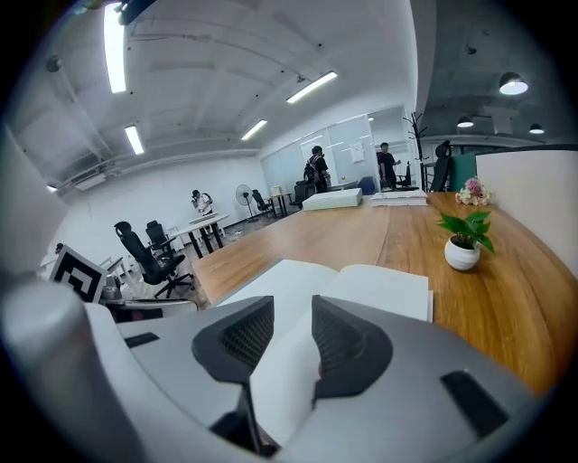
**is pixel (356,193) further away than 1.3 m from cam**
No

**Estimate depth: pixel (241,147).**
Roughly 457.3 cm.

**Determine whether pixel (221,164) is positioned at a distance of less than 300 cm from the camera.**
No

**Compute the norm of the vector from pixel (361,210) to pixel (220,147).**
My estimate is 536.1 cm.

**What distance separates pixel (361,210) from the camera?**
Its depth is about 54.1 cm.

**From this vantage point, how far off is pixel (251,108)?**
315.0 cm, roughly.

